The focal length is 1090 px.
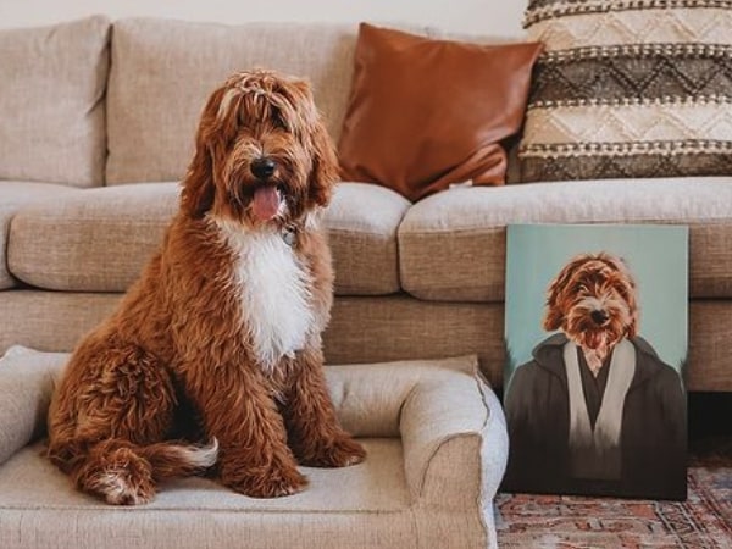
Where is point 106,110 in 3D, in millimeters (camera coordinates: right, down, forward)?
(-738, -467, 3113)

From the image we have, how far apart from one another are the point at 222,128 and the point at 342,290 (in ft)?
2.16

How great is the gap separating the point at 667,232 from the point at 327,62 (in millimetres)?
1183

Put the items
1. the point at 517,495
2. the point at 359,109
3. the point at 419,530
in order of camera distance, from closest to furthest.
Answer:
the point at 419,530 < the point at 517,495 < the point at 359,109

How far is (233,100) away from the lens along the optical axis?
1.72 meters

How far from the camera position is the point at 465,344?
2.31m

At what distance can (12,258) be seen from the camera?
2418 mm

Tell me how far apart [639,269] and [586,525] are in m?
0.51

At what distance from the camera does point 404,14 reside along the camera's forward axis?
329 centimetres

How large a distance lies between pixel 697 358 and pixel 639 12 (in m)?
0.96

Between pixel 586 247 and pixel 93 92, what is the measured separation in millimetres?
1597

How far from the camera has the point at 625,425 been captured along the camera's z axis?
2148mm

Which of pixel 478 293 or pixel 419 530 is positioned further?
pixel 478 293

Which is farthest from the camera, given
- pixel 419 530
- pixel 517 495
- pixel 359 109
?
pixel 359 109

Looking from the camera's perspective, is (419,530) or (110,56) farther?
(110,56)

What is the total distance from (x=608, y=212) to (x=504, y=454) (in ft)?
2.00

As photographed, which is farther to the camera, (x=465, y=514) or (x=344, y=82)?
(x=344, y=82)

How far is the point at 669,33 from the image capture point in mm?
2684

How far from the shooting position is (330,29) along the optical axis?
3.02 meters

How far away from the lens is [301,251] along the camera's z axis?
6.19 ft

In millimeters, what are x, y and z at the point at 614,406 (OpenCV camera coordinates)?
(488, 260, 2152)

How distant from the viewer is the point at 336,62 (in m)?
2.97

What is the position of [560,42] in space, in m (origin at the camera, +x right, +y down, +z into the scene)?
(0.50, -0.59, 2.78)
